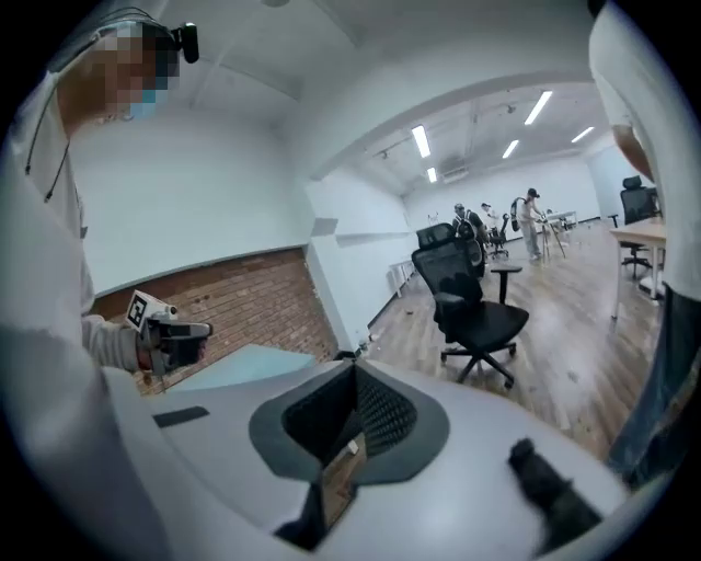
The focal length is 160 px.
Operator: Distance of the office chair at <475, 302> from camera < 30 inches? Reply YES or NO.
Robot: NO
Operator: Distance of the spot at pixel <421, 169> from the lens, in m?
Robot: 4.91 metres
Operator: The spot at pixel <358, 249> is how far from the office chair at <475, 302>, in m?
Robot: 2.21 metres
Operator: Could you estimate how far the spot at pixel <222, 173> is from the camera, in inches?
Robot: 43 inches
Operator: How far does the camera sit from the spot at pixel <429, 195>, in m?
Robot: 5.78 metres
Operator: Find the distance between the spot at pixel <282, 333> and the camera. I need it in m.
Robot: 1.47 metres
